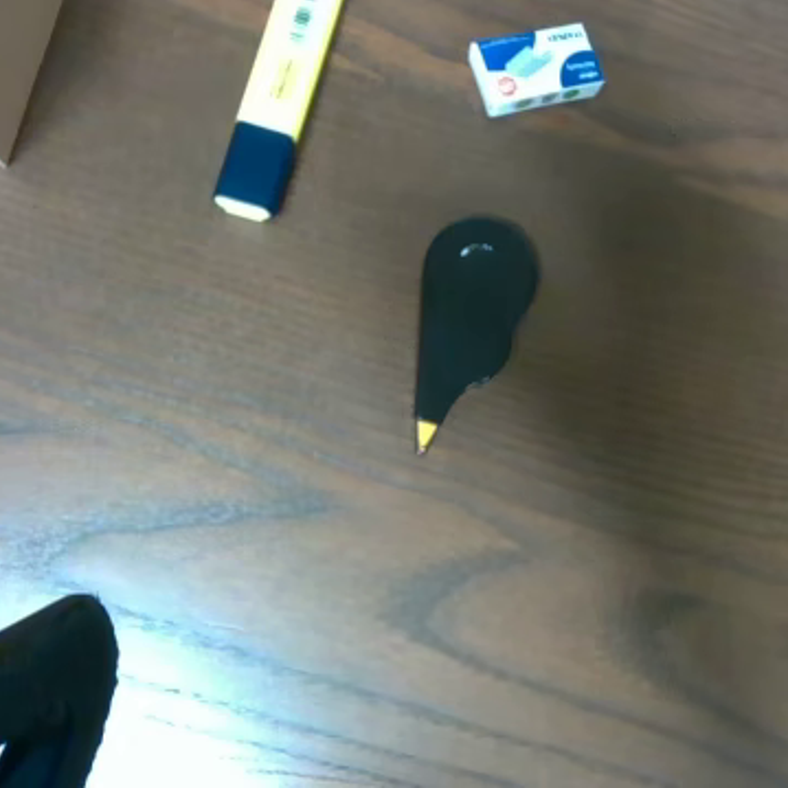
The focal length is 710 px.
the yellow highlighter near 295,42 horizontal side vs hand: Left
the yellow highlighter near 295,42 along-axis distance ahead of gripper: 10in
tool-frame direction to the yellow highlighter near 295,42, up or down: Up
